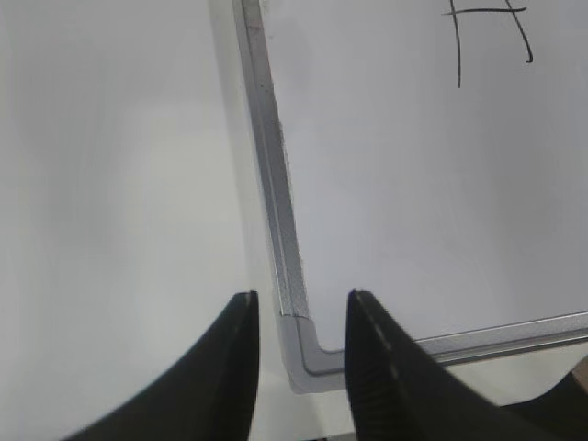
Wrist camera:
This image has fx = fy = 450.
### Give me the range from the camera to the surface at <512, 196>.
304mm.

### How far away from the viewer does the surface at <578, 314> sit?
299mm.

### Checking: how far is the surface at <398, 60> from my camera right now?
306mm.

